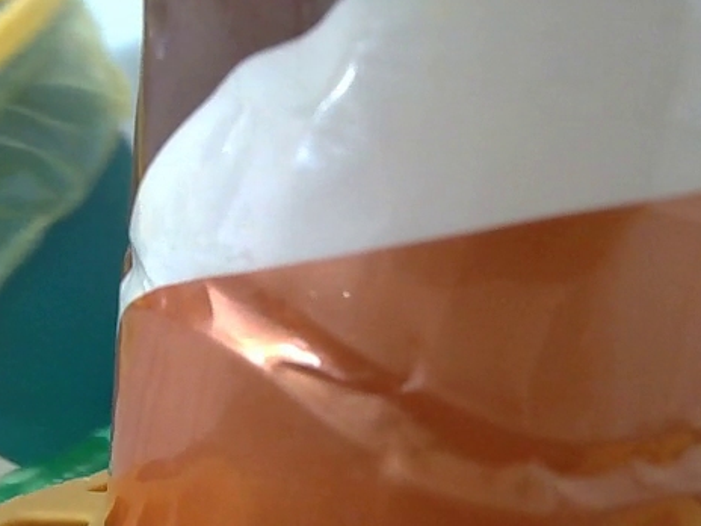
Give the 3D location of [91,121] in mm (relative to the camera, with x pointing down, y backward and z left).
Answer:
(-77, -320, 140)

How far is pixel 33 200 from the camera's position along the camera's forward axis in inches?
11.57

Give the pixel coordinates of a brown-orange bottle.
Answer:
[440, 408]

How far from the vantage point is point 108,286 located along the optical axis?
0.35m

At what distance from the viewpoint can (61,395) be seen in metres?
0.35

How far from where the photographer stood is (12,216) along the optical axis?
288mm

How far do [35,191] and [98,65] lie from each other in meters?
0.09

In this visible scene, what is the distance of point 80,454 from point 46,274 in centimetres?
11.0

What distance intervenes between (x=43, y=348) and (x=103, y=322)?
3.6cm

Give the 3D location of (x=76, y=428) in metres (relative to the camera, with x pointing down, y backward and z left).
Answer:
(0.103, -0.366, 0.171)

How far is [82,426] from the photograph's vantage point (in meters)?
0.37

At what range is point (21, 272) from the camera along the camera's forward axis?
0.992ft

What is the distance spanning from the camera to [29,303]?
0.31 meters

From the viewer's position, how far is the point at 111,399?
0.37 metres
